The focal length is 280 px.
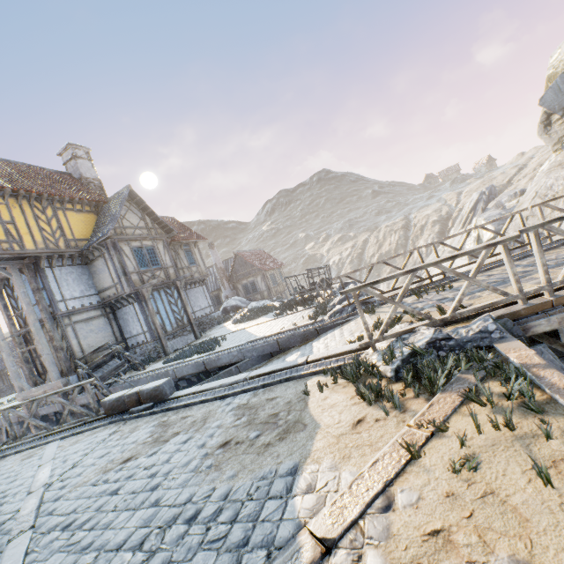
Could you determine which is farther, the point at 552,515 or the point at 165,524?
the point at 165,524

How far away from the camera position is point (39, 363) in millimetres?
14594

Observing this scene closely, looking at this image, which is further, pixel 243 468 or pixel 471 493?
pixel 243 468

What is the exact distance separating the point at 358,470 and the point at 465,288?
3528 mm

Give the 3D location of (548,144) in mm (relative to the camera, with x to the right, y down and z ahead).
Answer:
(24785, -12823, 26219)

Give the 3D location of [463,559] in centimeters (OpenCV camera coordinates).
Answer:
(112, 171, 174)

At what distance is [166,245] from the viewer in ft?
60.7

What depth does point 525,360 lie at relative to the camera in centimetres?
336

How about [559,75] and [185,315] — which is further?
[559,75]

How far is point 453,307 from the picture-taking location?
4781 mm

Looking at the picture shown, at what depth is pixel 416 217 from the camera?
202ft

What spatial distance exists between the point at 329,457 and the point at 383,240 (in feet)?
201

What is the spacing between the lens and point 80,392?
43.7ft

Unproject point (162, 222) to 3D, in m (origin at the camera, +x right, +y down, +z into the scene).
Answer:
(-7.72, -3.85, 18.23)

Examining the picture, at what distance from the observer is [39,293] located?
1346 cm

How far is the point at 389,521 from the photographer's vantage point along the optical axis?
7.00ft

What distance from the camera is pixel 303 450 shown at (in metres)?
3.32

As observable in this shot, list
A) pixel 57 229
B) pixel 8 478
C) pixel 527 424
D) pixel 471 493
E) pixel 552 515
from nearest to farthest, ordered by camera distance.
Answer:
pixel 552 515, pixel 471 493, pixel 527 424, pixel 8 478, pixel 57 229

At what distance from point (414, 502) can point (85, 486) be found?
4909 mm

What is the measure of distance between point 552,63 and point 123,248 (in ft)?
114

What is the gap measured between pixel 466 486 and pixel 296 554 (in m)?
1.39

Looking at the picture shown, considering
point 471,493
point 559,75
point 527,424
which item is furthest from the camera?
point 559,75

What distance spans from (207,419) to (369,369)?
3.11 m
